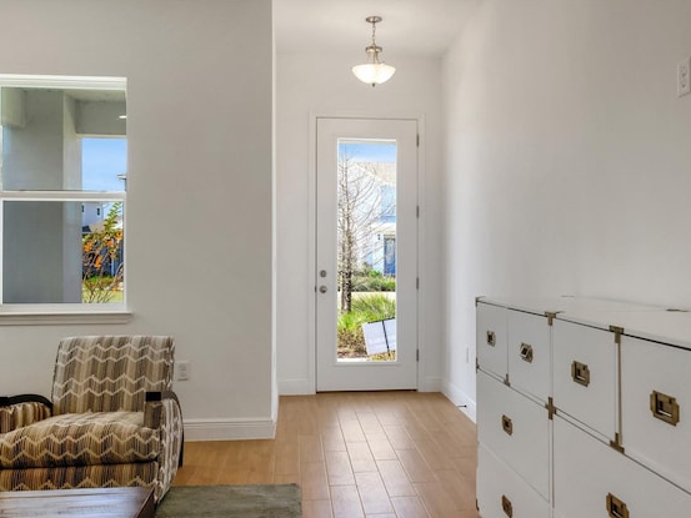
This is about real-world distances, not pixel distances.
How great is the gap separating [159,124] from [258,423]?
2014 mm

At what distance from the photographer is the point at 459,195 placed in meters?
4.53

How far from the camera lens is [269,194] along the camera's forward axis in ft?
12.4

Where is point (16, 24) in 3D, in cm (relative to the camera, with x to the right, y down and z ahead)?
(-205, -147, 371)

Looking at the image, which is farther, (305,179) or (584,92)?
(305,179)

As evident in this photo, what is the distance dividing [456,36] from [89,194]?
294cm

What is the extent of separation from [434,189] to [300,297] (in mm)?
1499

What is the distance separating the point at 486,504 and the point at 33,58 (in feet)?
12.0

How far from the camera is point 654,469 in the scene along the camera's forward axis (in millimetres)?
1344

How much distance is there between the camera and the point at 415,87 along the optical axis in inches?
199

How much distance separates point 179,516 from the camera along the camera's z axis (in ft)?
8.55

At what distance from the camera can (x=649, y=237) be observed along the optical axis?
6.89 ft

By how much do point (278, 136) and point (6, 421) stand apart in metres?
3.03

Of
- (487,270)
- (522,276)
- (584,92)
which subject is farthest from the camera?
(487,270)

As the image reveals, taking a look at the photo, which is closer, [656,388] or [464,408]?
[656,388]

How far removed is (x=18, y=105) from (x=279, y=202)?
6.51 feet

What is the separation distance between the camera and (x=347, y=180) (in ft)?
16.5

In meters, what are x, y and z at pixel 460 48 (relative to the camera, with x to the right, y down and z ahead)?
(0.89, -1.64, 4.48)

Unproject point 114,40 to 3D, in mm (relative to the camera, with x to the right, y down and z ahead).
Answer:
(-1465, -1388, 3745)

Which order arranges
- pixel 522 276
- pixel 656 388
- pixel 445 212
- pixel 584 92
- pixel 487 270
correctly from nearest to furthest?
pixel 656 388
pixel 584 92
pixel 522 276
pixel 487 270
pixel 445 212

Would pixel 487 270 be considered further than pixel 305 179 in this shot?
No

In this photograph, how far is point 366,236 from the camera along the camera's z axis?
5055 millimetres

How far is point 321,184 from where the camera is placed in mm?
4998
